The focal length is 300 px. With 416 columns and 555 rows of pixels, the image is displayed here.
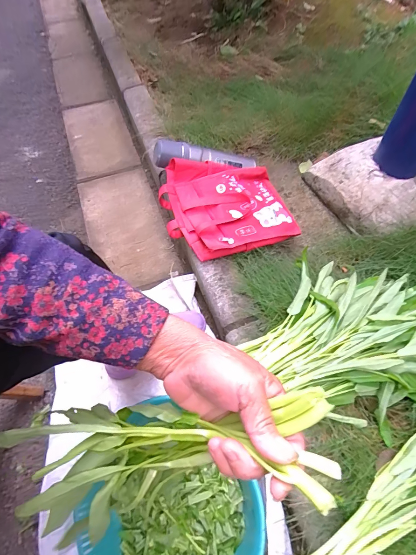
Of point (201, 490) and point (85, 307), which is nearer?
point (85, 307)

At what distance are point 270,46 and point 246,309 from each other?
49.80 inches

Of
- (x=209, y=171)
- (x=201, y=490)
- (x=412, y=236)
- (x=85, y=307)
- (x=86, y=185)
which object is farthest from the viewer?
(x=86, y=185)

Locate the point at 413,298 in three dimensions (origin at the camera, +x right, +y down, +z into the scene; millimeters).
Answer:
(410, 41, 596)

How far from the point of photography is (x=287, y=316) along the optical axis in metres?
0.58

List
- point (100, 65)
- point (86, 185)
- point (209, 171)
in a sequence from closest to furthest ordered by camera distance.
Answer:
1. point (209, 171)
2. point (86, 185)
3. point (100, 65)

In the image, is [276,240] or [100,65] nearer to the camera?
[276,240]

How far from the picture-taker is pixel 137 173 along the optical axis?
107.2 centimetres

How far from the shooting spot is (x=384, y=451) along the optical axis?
1.558ft

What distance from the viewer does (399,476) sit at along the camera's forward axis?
1.444ft

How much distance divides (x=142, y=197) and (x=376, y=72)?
90.8 cm

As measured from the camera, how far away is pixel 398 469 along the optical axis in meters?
0.45

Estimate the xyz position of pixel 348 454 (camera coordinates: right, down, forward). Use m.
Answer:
(0.215, 0.271, 0.456)

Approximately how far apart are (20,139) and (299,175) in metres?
1.13

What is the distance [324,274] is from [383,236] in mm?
193

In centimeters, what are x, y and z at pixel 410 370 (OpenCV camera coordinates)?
(34.2, 15.7, 50.4)

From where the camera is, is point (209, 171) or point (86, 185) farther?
point (86, 185)

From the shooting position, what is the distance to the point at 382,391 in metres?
0.50

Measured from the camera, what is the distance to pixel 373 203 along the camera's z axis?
0.75 metres

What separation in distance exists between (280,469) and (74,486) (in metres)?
0.21

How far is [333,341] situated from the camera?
1.751 ft

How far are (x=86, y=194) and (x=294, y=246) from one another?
2.366 ft

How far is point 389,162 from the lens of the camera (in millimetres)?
763
